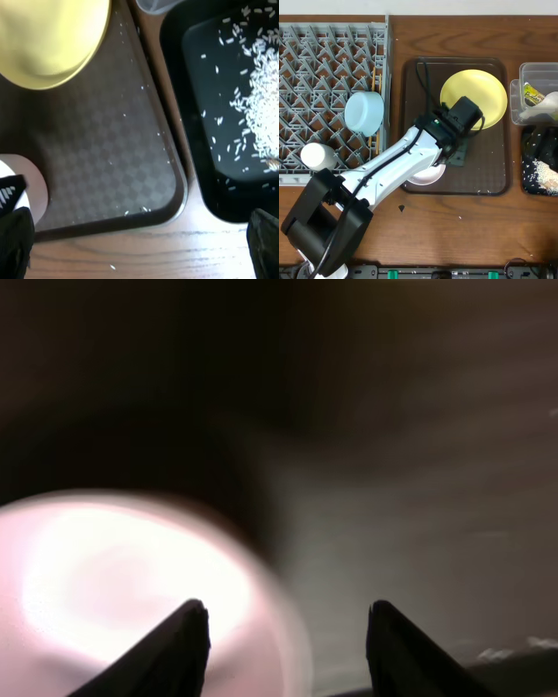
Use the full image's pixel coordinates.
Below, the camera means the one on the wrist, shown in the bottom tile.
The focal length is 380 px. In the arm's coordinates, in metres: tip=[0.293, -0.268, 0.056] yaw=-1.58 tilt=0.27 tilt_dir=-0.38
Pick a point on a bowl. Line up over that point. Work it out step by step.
Bowl: at (81, 593)
Where the gripper would land: (264, 541)
Error right in the picture ≈ -0.073 m
Error up in the picture ≈ -0.020 m
Picture right, in the arm's axes = (cos(yaw), sin(yaw)) = (cos(-1.58), sin(-1.58)) = (-0.009, -1.000)
Picture up, in the arm's axes = (-sin(yaw), cos(yaw)) = (1.000, -0.009)
Move = error right × picture right + error up × picture up = -0.073 × (-0.009, -1.000) + (-0.020) × (1.000, -0.009) = (-0.019, 0.073) m
New position = tip + move = (0.293, -0.268) + (-0.019, 0.073) = (0.274, -0.195) m
Length of the move = √((-0.019)² + 0.073²) = 0.075 m
Lined up before the move (within 0.02 m)? 0.075 ≥ 0.02, so no
